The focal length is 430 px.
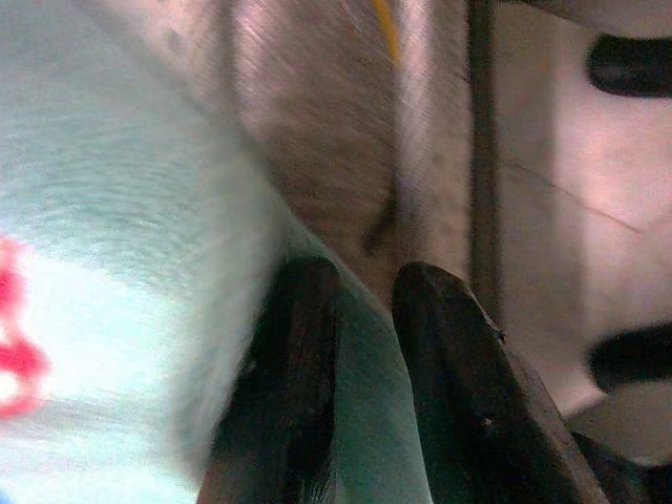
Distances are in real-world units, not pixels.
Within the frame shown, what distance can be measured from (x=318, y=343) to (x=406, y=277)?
29 millimetres

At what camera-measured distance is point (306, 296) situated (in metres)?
0.079

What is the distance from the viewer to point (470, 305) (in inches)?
3.15

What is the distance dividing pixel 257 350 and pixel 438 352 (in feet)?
0.095

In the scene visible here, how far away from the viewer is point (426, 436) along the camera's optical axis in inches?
2.81

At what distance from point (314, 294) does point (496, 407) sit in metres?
0.037

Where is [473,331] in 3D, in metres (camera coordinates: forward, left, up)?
(0.072, -0.022, -0.013)

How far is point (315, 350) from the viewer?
69 millimetres

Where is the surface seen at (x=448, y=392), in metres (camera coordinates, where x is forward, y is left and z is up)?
(0.065, -0.016, -0.021)

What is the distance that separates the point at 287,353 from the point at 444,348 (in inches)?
0.99

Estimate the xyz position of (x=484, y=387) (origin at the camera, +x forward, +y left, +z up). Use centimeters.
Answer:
(6.2, -2.0, -2.0)

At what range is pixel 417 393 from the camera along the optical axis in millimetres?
75

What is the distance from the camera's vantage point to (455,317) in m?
0.074

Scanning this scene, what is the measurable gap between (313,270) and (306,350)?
0.024 metres

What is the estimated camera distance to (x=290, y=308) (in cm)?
7.4

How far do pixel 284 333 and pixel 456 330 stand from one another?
1.12 inches

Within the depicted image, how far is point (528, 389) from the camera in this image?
6.6 centimetres

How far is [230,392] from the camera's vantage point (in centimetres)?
6.2
